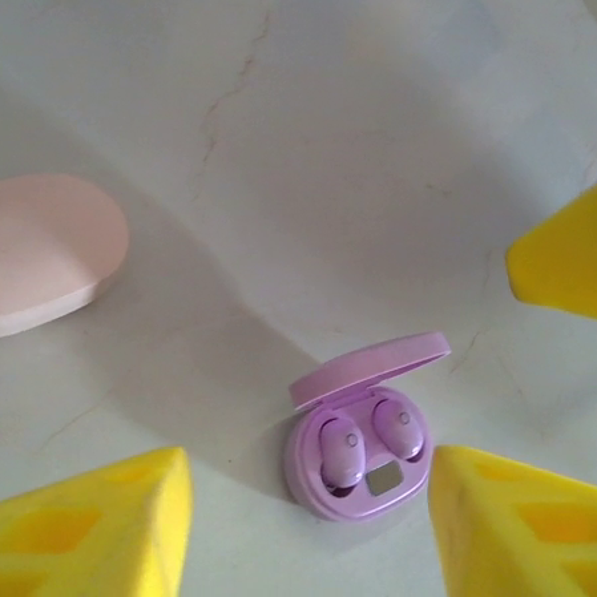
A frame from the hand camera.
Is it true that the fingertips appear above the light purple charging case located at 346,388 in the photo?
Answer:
no
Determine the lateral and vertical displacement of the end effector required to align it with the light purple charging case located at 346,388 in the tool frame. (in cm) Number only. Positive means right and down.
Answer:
[1.3, 3.6]
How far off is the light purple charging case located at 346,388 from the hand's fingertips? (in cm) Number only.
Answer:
8.1
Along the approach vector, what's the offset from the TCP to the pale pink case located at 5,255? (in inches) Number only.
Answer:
2.3
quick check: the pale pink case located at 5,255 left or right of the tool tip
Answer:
left
